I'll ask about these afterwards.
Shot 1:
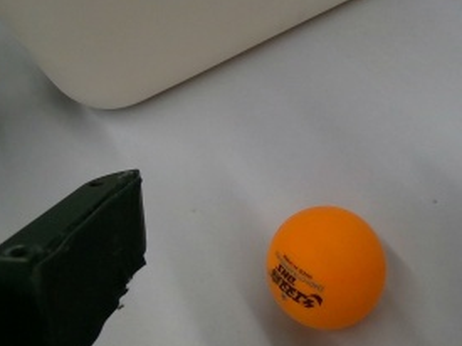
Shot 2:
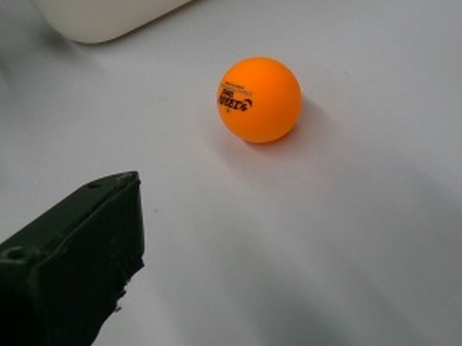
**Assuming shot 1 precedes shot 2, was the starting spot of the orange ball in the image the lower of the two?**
Yes.

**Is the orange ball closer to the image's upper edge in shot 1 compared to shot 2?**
No.

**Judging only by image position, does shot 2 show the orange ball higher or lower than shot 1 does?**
Higher.

